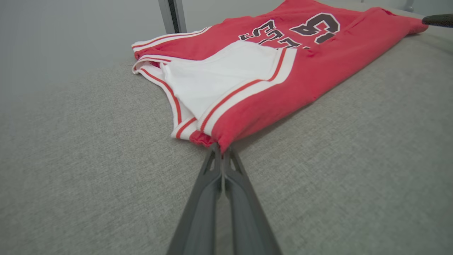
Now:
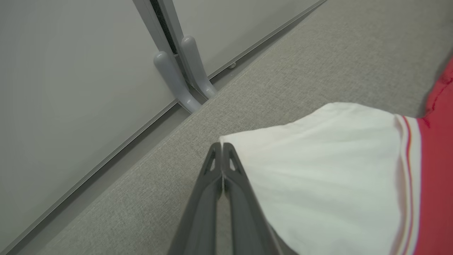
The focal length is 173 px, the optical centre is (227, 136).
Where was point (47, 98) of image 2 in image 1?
[114, 46]
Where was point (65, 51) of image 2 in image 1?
[135, 22]
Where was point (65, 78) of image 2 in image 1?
[128, 38]
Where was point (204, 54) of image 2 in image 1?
hidden
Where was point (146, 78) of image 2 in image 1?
hidden
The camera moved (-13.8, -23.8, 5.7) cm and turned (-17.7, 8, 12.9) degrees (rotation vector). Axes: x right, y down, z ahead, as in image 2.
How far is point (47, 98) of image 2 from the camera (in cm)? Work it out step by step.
In image 1: (114, 46)
Lens distortion: too large to triangulate
Depth by eye ≈ 28.6 cm
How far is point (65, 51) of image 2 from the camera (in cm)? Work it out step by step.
In image 1: (135, 22)
Lens distortion: too large to triangulate
Depth by eye ≈ 26.6 cm
